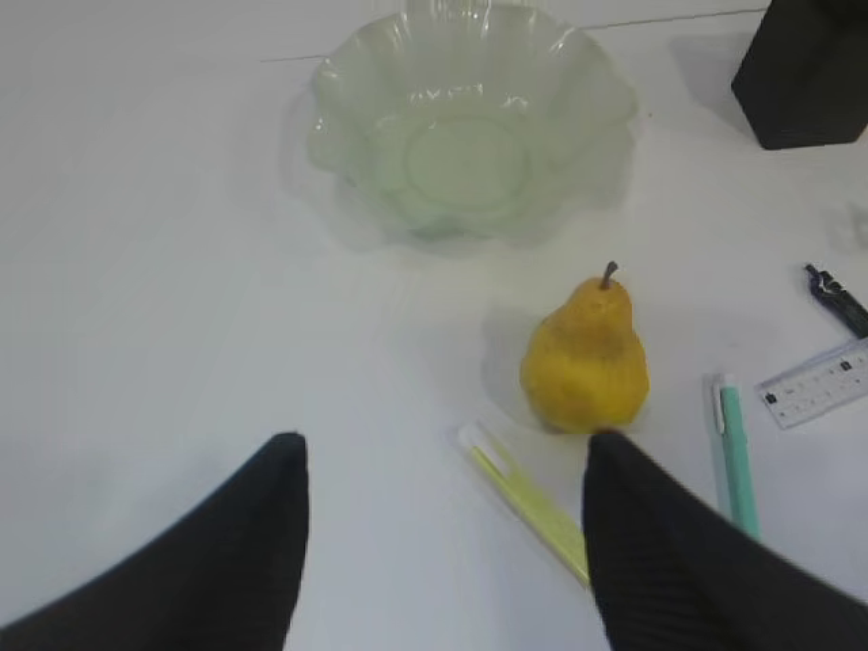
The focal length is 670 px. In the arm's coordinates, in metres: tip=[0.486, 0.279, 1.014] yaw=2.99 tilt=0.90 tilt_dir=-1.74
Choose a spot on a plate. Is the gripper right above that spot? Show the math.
Plate: at (597, 95)
Going straight down, the gripper lands at: (428, 621)
Gap right in the picture ≈ 0.111 m
Gap up in the picture ≈ 0.327 m
Picture right, in the arm's axes = (cos(yaw), sin(yaw)) = (cos(2.99), sin(2.99)) = (-0.989, 0.151)
Picture up, in the arm's axes = (-sin(yaw), cos(yaw)) = (-0.151, -0.989)
Move = gap right · picture right + gap up · picture up = 0.111 · (-0.989, 0.151) + 0.327 · (-0.151, -0.989) = (-0.159, -0.307) m
Target = tip + move = (0.486, 0.279) + (-0.159, -0.307) = (0.327, -0.028) m
Distance to move = √((-0.159)² + (-0.307)²) = 0.346 m
Lined up (within 0.02 m)? 0.346 ≥ 0.02, so no
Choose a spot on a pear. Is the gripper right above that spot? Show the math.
Pear: at (586, 368)
Going straight down, the gripper lands at: (428, 621)
Gap right in the picture ≈ 0.076 m
Gap up in the picture ≈ 0.110 m
Picture right, in the arm's axes = (cos(yaw), sin(yaw)) = (cos(2.99), sin(2.99)) = (-0.989, 0.151)
Picture up, in the arm's axes = (-sin(yaw), cos(yaw)) = (-0.151, -0.989)
Move = gap right · picture right + gap up · picture up = 0.076 · (-0.989, 0.151) + 0.110 · (-0.151, -0.989) = (-0.092, -0.097) m
Target = tip + move = (0.486, 0.279) + (-0.092, -0.097) = (0.394, 0.182) m
Distance to move = √((-0.092)² + (-0.097)²) = 0.134 m
Lined up (within 0.02 m)? 0.134 ≥ 0.02, so no
